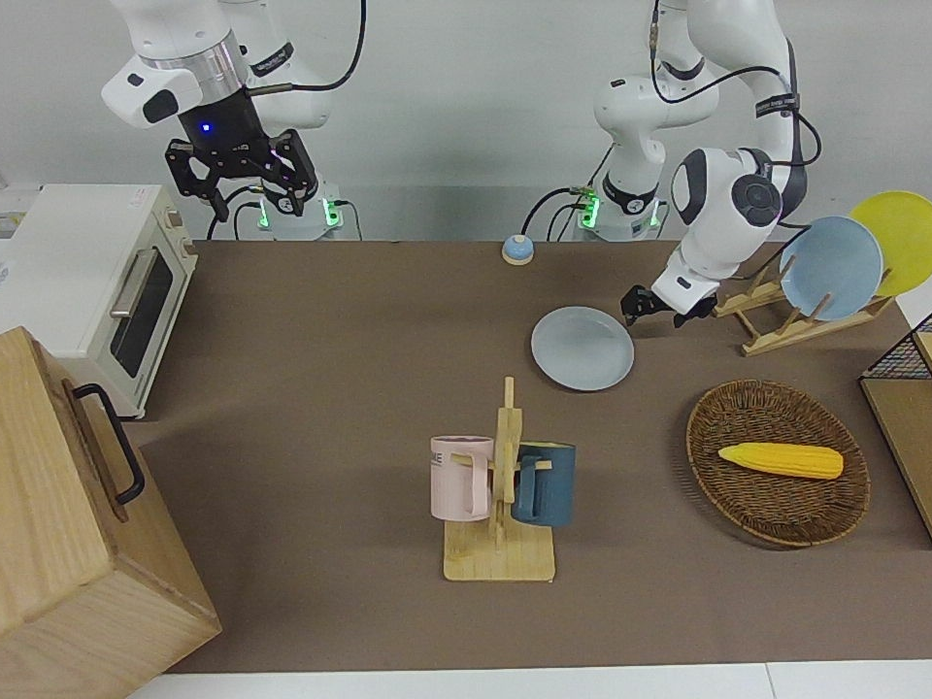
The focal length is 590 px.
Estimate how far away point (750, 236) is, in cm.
77.1
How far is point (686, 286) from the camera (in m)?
0.866
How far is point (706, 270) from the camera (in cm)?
84.8
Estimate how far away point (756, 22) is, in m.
0.794
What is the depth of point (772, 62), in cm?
81.9
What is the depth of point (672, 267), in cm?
87.7
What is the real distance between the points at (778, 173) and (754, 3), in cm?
22.3
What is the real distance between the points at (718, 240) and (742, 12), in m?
0.303
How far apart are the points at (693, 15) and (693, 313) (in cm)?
45.8
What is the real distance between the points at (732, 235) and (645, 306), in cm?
24.6
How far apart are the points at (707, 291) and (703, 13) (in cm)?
38.1
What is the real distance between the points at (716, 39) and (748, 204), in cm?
25.1
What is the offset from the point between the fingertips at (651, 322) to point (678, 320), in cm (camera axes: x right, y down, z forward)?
4.4, -0.3, -0.9
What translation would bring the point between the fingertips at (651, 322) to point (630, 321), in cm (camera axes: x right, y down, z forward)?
-4.5, -0.1, -2.4
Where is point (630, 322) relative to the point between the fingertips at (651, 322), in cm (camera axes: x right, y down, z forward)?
-4.5, 0.1, -2.4
